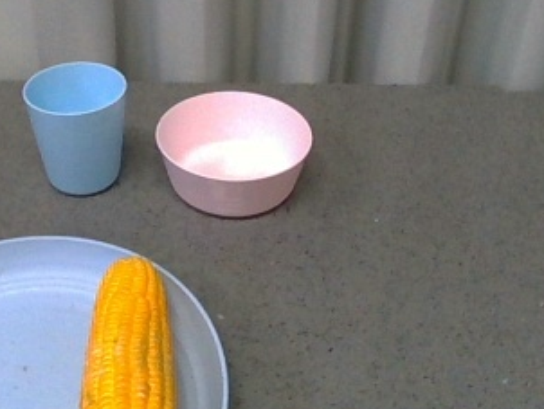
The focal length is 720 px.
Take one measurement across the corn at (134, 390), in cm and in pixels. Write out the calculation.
True size ≈ 4.5 cm
Endpoints: (83, 390), (175, 390)
Size in the image = 175 - 83 = 92 px
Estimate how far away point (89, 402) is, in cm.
34.6
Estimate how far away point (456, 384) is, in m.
0.404
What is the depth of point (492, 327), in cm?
43.9
